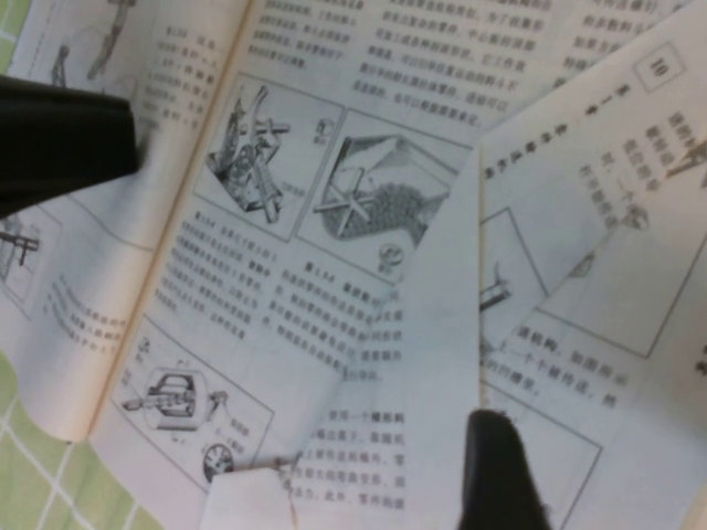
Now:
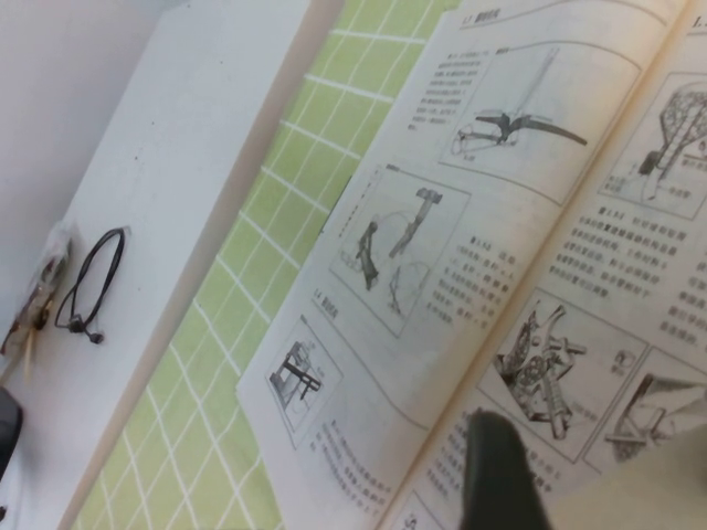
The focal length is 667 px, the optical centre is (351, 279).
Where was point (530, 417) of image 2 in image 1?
[245, 209]
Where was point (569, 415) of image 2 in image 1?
[280, 197]
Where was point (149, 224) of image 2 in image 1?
out of view
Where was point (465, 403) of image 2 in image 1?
[184, 212]
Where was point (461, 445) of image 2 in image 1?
[184, 255]
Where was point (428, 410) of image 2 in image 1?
[148, 229]
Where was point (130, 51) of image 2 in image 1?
out of view
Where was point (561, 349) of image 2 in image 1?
[267, 132]
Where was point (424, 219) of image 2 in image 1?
[123, 27]
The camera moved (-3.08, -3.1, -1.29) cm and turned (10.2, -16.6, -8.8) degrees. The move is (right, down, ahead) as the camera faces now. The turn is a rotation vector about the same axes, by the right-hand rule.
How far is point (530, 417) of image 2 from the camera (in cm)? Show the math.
In image 1: (245, 209)
Lens distortion: small
Without the rotation = (245, 209) rotated by (-10.2, 16.6, 8.8) degrees = (442, 328)
Disparity in y = 328 - 417 = -89 px
Pixels from centre = 328 - 279 = 49 px
Depth = (focal length * move down - pixels from centre * move ahead) / disparity = (667 * (-3.1) - 49 * (-1.29)) / (-89) = (-2067.7 - (-63.21)) / (-89) = -2004.49 / (-89) = 22.5 cm
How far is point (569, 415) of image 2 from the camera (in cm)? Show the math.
In image 1: (280, 197)
Lens distortion: small
Without the rotation = (280, 197) rotated by (-10.2, 16.6, 8.8) degrees = (479, 321)
Disparity in y = 321 - 415 = -94 px
Pixels from centre = 321 - 279 = 42 px
Depth = (focal length * move down - pixels from centre * move ahead) / disparity = (667 * (-3.1) - 42 * (-1.29)) / (-94) = (-2067.7 - (-54.18)) / (-94) = -2013.52 / (-94) = 21.4 cm
